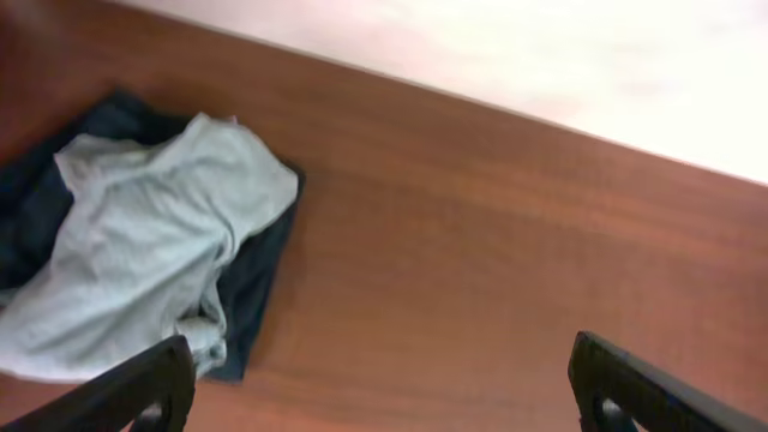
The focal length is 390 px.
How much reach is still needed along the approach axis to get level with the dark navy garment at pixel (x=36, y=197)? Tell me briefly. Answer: Estimated 25.3 cm.
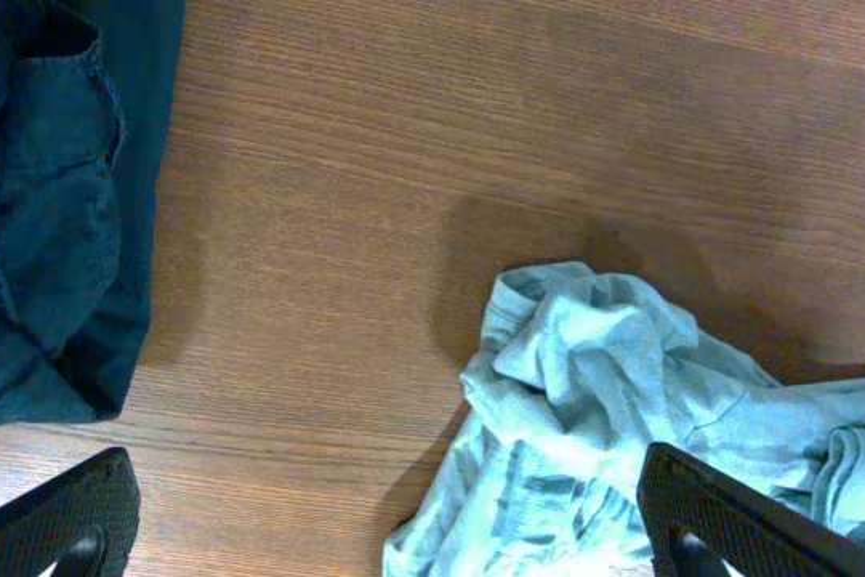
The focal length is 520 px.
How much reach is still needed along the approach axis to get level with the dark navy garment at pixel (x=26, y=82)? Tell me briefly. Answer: Estimated 13.1 cm.
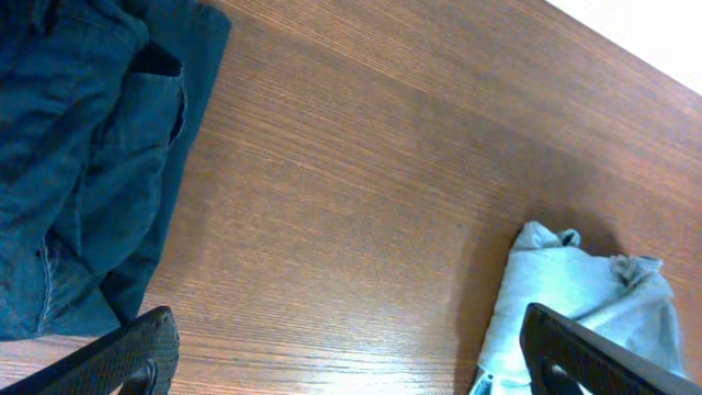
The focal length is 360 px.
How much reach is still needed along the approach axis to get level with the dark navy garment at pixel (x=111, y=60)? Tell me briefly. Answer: Estimated 11.5 cm.
